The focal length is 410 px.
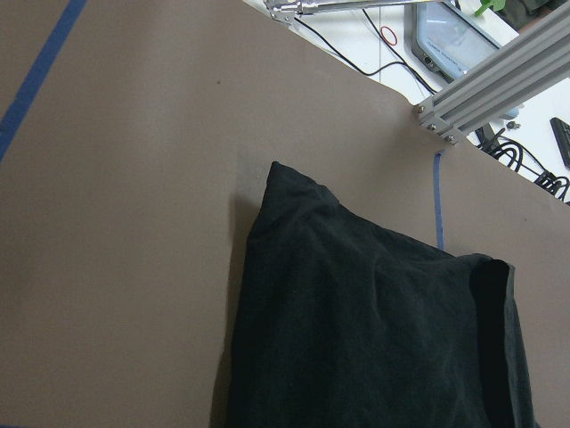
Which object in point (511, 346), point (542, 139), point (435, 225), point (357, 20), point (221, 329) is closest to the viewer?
point (221, 329)

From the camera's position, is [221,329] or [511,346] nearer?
[221,329]

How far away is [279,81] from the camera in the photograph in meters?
0.41

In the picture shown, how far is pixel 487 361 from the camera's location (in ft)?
1.31

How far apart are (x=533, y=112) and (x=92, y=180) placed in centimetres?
107.1

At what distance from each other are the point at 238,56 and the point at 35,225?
234mm

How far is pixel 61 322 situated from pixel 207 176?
14.4 cm

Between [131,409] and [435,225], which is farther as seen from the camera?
[435,225]

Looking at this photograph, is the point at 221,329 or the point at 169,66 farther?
the point at 169,66

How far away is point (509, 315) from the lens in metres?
0.42

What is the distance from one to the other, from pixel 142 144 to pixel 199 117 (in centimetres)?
5.8

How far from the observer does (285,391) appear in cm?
28.3

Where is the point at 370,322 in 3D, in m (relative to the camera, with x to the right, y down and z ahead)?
(0.067, 0.083, 0.327)

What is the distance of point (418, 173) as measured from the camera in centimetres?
47.6

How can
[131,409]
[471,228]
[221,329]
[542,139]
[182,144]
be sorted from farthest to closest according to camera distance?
[542,139], [471,228], [182,144], [221,329], [131,409]

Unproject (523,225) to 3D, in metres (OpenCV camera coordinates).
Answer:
(0.327, 0.012, 0.569)

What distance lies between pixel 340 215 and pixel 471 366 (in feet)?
0.62

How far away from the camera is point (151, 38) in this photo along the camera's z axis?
341mm

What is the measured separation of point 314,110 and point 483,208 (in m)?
0.27

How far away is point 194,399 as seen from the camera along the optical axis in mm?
260

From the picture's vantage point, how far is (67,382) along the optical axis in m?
0.23

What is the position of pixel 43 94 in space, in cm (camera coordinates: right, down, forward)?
(-16.3, -8.2, 27.7)

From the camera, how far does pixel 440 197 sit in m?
0.48
